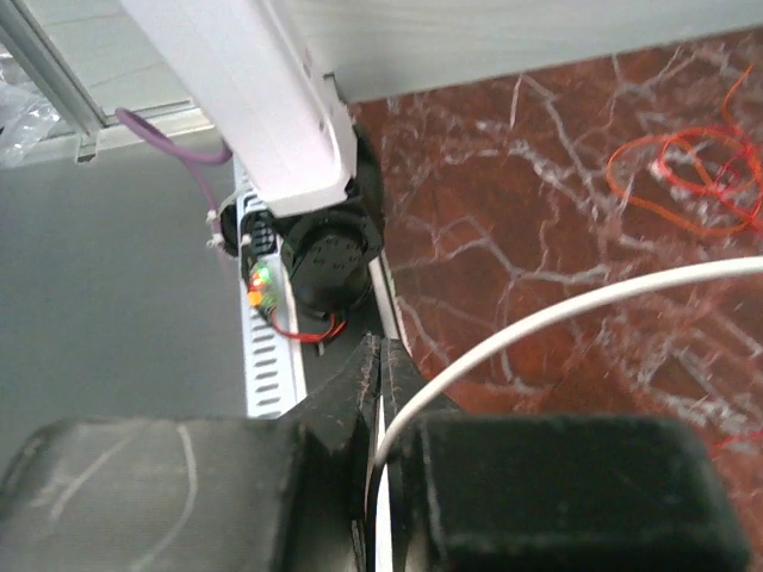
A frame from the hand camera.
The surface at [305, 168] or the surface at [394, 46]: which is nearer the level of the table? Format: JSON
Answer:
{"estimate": "surface at [394, 46]"}
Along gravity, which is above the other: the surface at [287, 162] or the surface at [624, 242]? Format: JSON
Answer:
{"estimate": "surface at [287, 162]"}
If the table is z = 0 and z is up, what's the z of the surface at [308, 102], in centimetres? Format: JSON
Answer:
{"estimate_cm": 20.9}
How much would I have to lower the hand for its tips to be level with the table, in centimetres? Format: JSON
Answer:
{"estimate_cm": 21.8}
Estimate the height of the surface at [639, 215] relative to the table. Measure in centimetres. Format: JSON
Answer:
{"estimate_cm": 0.0}
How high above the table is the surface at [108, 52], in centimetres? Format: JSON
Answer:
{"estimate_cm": 8.0}
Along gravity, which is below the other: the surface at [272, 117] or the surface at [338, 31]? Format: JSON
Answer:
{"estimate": "surface at [338, 31]"}
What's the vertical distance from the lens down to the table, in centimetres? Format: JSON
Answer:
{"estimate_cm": 35.4}
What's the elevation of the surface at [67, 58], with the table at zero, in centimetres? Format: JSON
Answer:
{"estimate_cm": 8.1}
